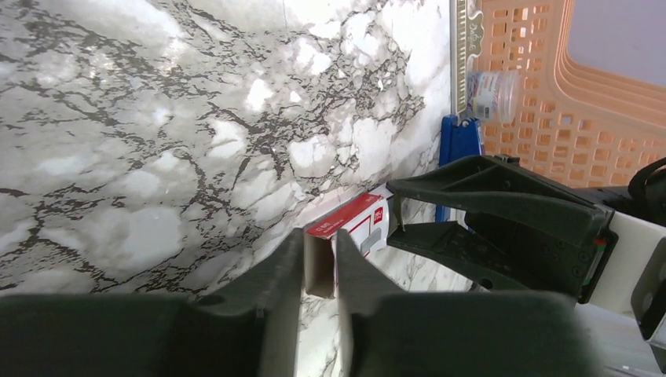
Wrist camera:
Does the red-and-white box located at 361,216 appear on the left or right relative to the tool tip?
Right, as far as I can tell.
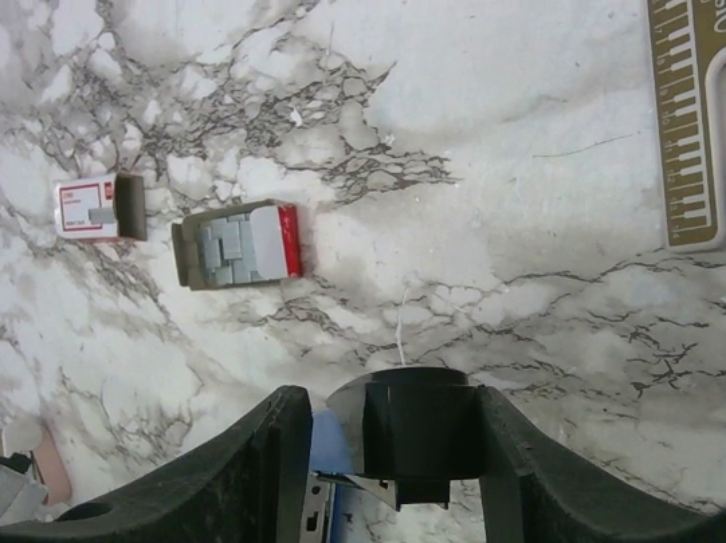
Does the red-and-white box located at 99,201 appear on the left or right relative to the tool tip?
Left, as far as I can tell.
